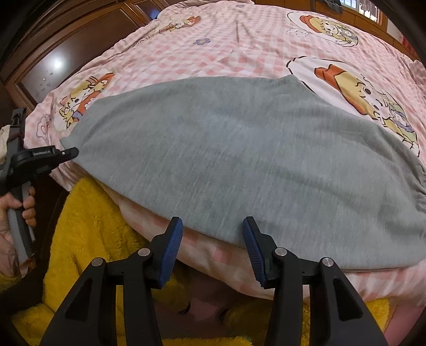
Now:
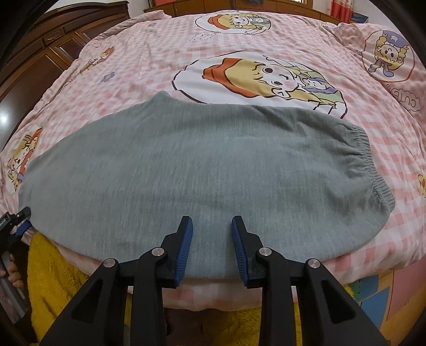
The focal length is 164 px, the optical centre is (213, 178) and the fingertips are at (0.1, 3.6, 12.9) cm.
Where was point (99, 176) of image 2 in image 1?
[225, 136]
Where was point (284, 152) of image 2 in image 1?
[387, 173]
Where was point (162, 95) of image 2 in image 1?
[294, 79]
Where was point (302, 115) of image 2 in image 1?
[400, 147]
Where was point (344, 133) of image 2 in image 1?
[420, 173]
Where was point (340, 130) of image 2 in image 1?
[418, 170]
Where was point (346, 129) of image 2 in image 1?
[422, 171]
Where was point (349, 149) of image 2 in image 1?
[421, 188]
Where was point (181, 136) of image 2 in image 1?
[320, 123]
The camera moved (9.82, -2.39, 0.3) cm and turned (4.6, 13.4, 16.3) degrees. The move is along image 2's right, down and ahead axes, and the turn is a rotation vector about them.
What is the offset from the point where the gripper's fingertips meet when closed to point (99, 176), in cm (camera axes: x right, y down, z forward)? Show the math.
In image 1: (225, 136)
Lens distortion: too large to triangulate
Depth by eye ≈ 16.2 cm
Right of the camera ≈ -13.7 cm
Down from the camera ≈ -0.3 cm
From the fingertips = (right, down, depth) - fingertips = (-13.7, -0.3, 16.2) - (0.1, 3.6, 12.9) = (-13.8, -3.9, 3.3) cm
Between the fingers? no
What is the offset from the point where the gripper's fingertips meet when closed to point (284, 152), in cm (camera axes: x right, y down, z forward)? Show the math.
In image 1: (387, 173)
Lens distortion: too large to triangulate
Depth by eye ≈ 15.5 cm
Right of the camera ≈ 7.2 cm
Down from the camera ≈ -2.7 cm
From the fingertips = (right, down, depth) - fingertips = (7.2, -2.7, 15.5) - (0.1, 3.6, 12.9) = (7.1, -6.3, 2.6) cm
Between the fingers? no
